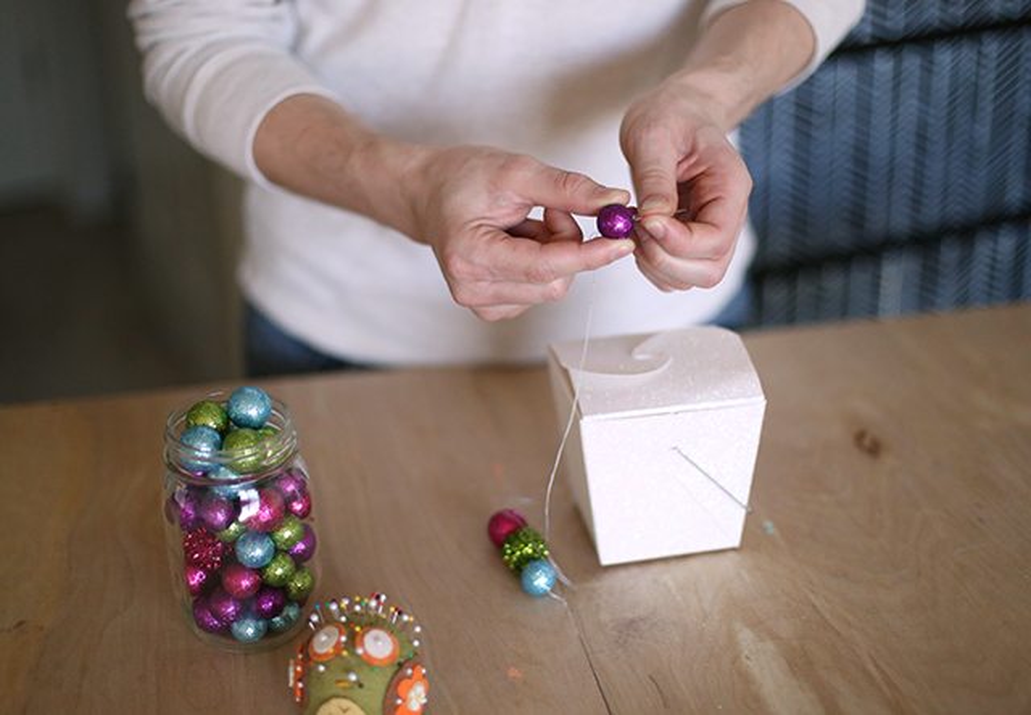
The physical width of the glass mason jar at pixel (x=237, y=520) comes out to 70 millimetres.
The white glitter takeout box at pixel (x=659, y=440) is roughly 100 millimetres across.
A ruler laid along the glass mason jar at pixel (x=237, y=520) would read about 125 millimetres.
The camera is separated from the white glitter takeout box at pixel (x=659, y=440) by 908 millimetres.
